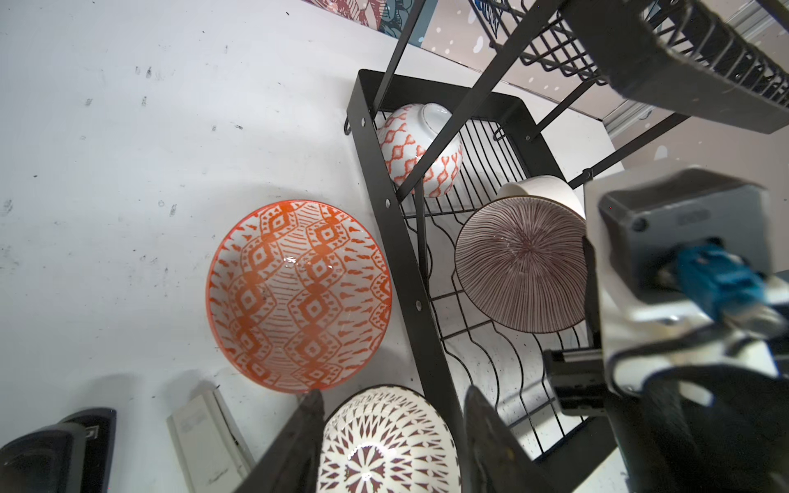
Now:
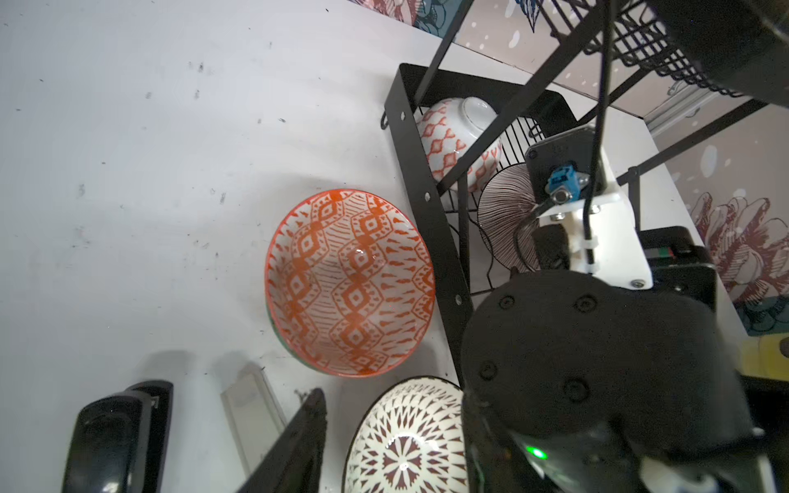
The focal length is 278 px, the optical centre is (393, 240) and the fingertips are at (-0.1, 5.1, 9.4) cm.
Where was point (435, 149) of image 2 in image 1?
[396, 155]
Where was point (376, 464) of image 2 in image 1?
[338, 476]
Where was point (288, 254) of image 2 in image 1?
[237, 268]
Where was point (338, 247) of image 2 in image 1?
[294, 258]
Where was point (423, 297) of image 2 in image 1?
[380, 305]
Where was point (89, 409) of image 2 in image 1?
[11, 447]
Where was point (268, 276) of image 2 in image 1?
[209, 295]
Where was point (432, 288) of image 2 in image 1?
[389, 296]
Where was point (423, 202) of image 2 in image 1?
[384, 209]
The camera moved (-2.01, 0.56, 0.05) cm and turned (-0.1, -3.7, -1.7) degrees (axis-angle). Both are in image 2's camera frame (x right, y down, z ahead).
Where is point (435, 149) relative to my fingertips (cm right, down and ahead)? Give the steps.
Match in image 1: (396, 155)
Lens distortion: small
Without the rotation = (396, 155) rotated by (0.1, 3.7, 1.7) degrees = (417, 155)
Parallax in x = 417 - 435 = -18 px
Pixels from centre = 417 - 393 = 24 px
Depth = (focal length * move right - pixels from centre * move ahead) / parallax = (278 * (-2.01) - 24 * 0.05) / (-18) = (-558.78 - 1.2) / (-18) = -559.98 / (-18) = 31.1 cm
Right of the camera ≈ 4.7 cm
Down from the camera ≈ -9.6 cm
From the fingertips = (right, down, depth) - fingertips = (4.7, -9.6, 31.1) - (-0.1, 5.1, 9.4) = (4.8, -14.7, 21.7) cm
Is that point where the fingertips would close? no
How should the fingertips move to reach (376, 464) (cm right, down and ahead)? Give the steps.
Match in image 1: (338, 476)
Lens distortion: small
Without the rotation = (338, 476) rotated by (0.1, 3.7, 1.7) degrees = (350, 471)
Parallax in x = 350 - 376 = -26 px
Pixels from centre = 350 - 393 = -43 px
Depth = (focal length * move right - pixels from centre * move ahead) / parallax = (278 * (-2.01) - (-43) * 0.05) / (-26) = (-558.78 - (-2.15)) / (-26) = -556.63 / (-26) = 21.4 cm
Right of the camera ≈ -1.3 cm
Down from the camera ≈ 16.2 cm
From the fingertips = (right, down, depth) - fingertips = (-1.3, 16.2, 21.4) - (-0.1, 5.1, 9.4) = (-1.2, 11.1, 12.0) cm
Is that point where the fingertips would close? no
